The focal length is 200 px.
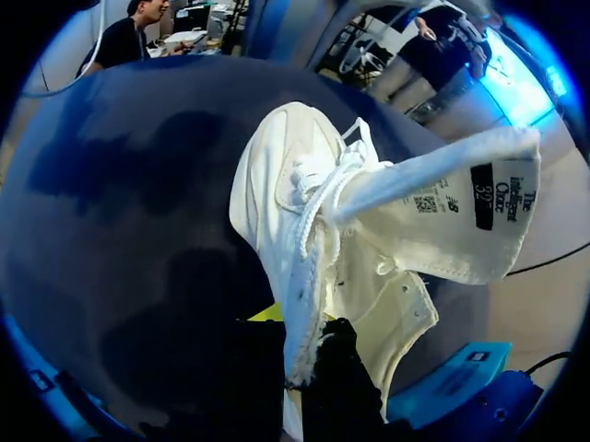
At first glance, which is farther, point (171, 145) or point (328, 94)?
point (328, 94)

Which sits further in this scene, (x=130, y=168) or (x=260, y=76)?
(x=260, y=76)

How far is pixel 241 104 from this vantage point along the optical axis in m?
0.250

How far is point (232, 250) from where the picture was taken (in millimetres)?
193

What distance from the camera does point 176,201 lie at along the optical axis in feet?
0.611

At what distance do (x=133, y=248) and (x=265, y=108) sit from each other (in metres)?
0.265

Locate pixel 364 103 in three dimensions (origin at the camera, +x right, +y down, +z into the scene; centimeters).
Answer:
(16.3, -27.9, 35.9)

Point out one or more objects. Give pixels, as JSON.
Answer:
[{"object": "tongue", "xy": [442, 212]}]

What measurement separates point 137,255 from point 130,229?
31 millimetres

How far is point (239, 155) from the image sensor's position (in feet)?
0.739

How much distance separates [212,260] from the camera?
18.3 centimetres

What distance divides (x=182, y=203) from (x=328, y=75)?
2274 mm

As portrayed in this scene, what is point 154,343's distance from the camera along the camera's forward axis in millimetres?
136

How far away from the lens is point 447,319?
0.271 metres

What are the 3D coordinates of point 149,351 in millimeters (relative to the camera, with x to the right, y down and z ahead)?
(-151, 132, 131)

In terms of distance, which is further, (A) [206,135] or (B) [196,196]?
(A) [206,135]

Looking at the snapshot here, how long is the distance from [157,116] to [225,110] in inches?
4.26

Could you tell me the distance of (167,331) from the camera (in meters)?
0.146
